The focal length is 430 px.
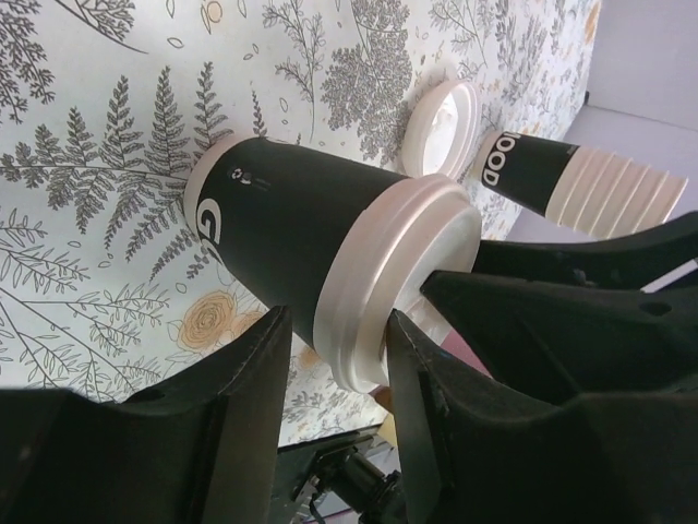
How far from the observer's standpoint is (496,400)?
7.1 centimetres

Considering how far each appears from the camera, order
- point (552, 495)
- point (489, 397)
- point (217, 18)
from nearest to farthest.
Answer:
point (552, 495)
point (489, 397)
point (217, 18)

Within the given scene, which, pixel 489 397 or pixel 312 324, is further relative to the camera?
pixel 312 324

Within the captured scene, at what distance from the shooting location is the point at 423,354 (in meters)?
0.098

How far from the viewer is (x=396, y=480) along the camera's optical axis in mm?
570

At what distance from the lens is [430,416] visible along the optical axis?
0.073 meters

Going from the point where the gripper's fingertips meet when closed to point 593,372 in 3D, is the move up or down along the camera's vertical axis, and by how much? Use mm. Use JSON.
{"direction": "down", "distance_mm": 22}

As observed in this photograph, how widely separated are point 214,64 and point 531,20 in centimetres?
38.9

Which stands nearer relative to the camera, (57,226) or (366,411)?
(57,226)

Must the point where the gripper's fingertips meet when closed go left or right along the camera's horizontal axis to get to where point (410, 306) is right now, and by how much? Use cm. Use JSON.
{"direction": "right", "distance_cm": 2.8}

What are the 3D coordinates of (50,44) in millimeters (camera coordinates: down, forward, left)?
(-70, 133, 91)

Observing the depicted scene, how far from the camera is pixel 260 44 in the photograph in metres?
0.193

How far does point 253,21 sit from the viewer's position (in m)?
0.185

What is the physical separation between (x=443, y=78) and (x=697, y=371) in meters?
0.274

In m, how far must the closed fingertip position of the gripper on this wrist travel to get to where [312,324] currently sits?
0.009

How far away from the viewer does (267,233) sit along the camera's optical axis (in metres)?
0.163

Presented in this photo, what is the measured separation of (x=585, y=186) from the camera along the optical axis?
1.373ft

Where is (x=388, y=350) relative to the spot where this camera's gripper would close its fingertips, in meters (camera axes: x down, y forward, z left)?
(0.008, -0.019, -0.016)

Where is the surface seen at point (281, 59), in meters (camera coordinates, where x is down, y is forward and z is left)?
(-0.100, 0.207, 0.028)

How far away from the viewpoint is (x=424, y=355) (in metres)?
0.097

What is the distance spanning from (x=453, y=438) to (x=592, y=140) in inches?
37.80

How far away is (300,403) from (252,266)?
272mm

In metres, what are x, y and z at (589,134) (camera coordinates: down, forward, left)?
(-0.262, 0.847, -0.498)

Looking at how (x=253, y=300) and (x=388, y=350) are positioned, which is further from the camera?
(x=253, y=300)

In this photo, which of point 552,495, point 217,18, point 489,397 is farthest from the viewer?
point 217,18

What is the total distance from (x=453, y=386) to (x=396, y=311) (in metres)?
0.056

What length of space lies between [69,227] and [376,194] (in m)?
0.118
